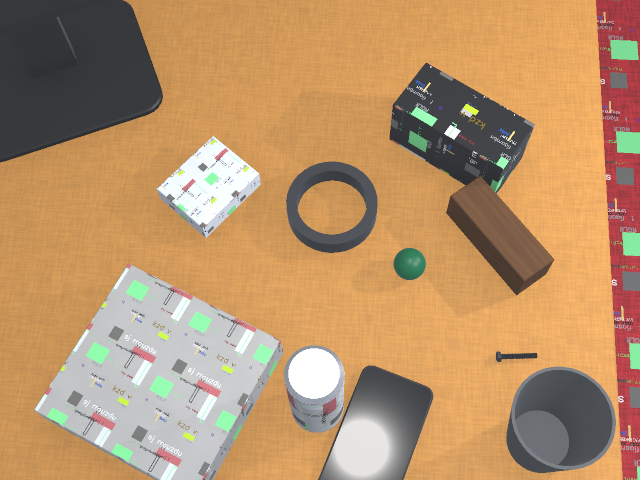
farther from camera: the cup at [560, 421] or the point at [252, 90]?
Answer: The point at [252, 90]
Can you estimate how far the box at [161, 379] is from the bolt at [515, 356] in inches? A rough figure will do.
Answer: 14 inches
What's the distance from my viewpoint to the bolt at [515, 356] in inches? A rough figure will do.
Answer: 36 inches
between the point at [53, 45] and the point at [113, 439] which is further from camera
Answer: The point at [53, 45]
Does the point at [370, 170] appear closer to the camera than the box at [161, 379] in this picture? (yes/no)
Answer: No
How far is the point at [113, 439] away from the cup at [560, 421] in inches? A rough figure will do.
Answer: 17 inches
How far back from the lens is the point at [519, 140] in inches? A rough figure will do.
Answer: 37 inches
